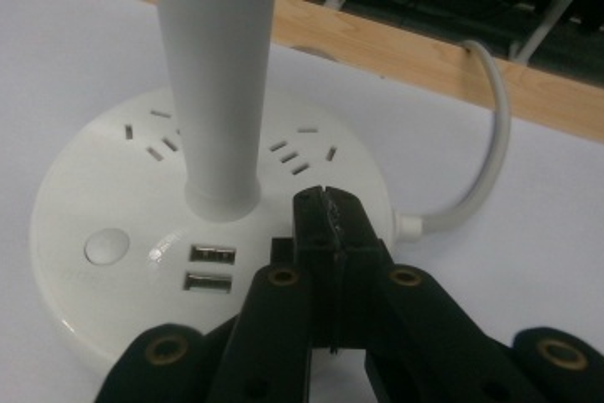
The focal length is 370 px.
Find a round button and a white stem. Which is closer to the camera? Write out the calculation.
Round button: at (106, 247), depth ~ 10.6 cm
White stem: at (218, 101), depth ~ 8.0 cm
Comparison: 8.0 < 10.6
Closer to the camera: white stem
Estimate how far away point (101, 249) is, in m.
0.105
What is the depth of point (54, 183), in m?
0.115
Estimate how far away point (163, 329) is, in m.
0.061
